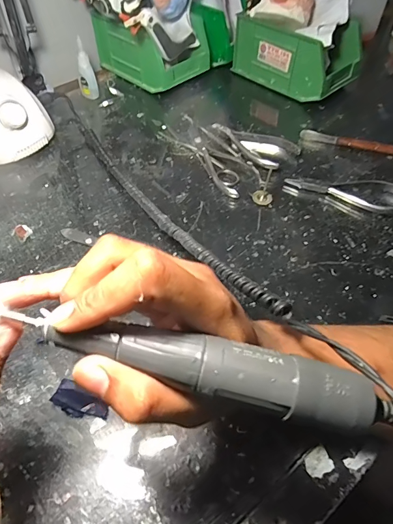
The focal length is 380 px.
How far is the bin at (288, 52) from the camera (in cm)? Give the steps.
Endpoints: (233, 55), (361, 62)
True size ~ 19.3 cm
Size in pixels = sqrt((361 - 233)**2 + (62 - 55)**2) = 128 px
Distance from the camera = focal length * true size / size in pixels = 380 * 19.3 / 128 = 57.3 cm
